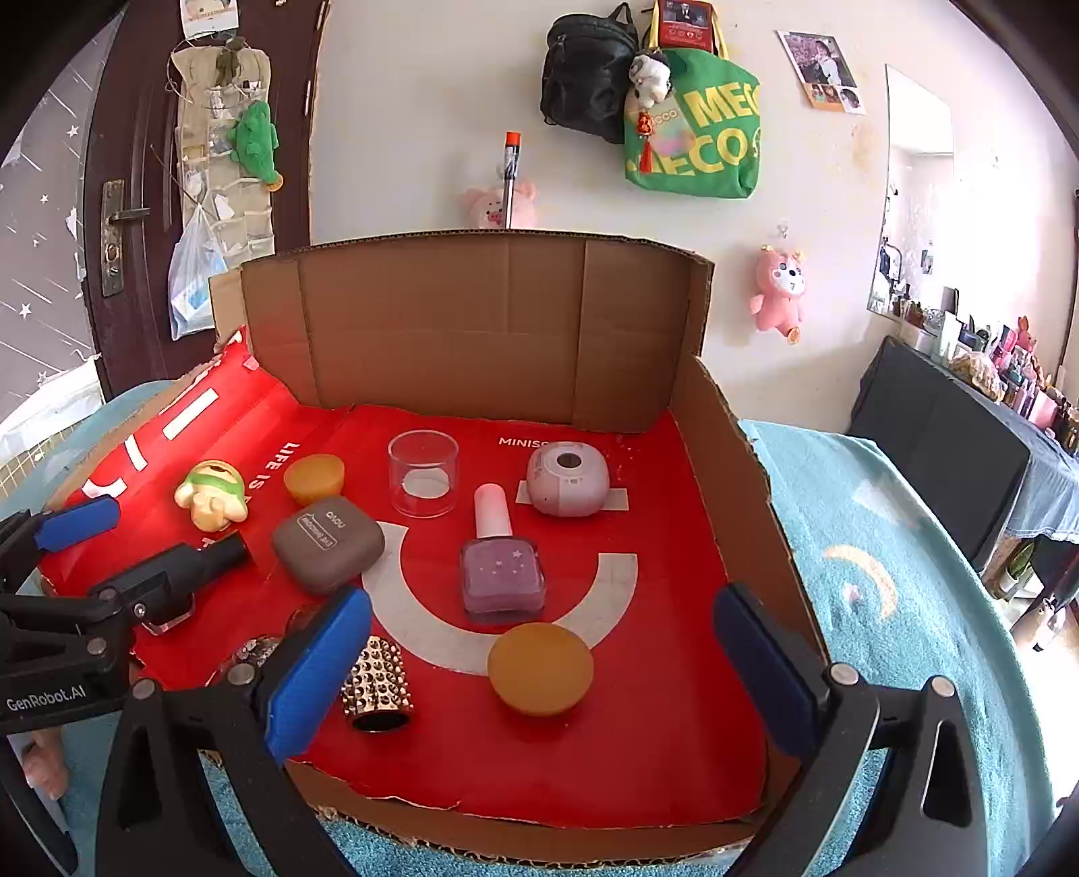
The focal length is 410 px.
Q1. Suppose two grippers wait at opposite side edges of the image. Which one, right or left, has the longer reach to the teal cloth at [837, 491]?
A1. left

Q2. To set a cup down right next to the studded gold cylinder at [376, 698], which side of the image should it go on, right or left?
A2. left

